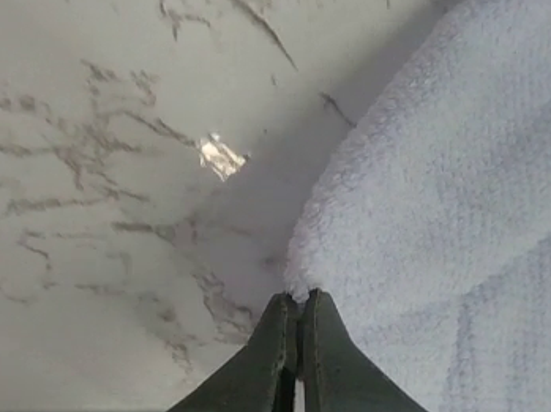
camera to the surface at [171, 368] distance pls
Looks like 18.1 cm.
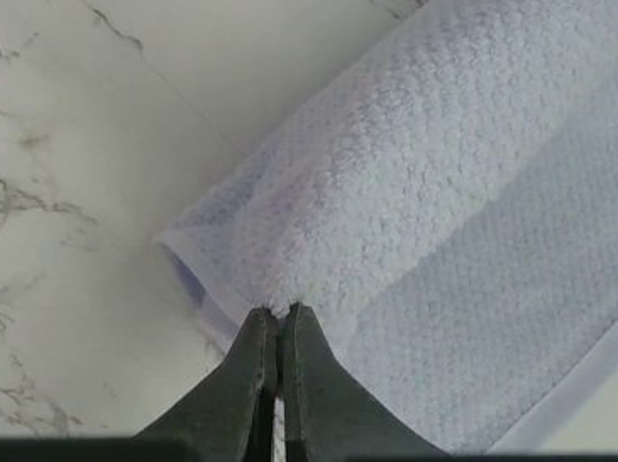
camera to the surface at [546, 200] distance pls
Looks like 27.4 cm.
